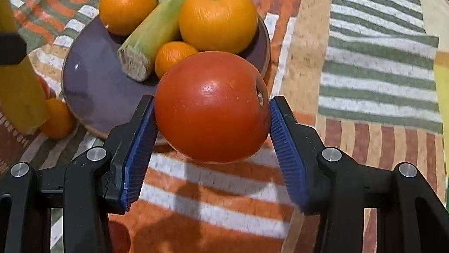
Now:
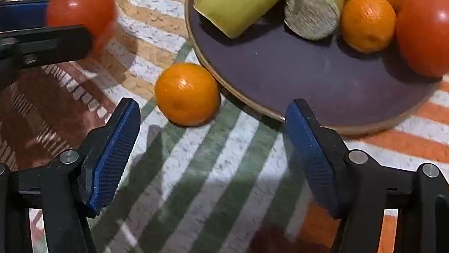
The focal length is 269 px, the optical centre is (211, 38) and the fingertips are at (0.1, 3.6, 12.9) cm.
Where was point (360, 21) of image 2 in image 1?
[162, 64]
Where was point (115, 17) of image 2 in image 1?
[32, 70]
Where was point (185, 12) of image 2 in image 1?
[62, 66]
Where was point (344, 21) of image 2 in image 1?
[154, 65]
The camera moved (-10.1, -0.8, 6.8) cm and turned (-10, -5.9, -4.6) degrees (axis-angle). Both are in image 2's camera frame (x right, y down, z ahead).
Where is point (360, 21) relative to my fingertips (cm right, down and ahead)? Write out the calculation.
Match in image 1: (162, 64)
Lens distortion: too large to triangulate
Depth by eye: about 13.6 cm
Right of the camera: about 8.5 cm
Down from the camera: about -1.0 cm
From the fingertips = (right, down, depth) - fingertips = (8.5, -1.0, 13.6) - (0.1, 3.6, 12.9) = (8.4, -4.6, 0.7) cm
Between the fingers? no
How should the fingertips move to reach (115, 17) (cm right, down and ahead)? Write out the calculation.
Match in image 1: (32, 70)
Lens distortion: too large to triangulate
Depth by eye: about 14.8 cm
Right of the camera: about -5.5 cm
Down from the camera: about -1.2 cm
From the fingertips = (right, down, depth) - fingertips = (-5.5, -1.2, 14.8) - (0.1, 3.6, 12.9) = (-5.6, -4.8, 1.9) cm
Between the fingers? no
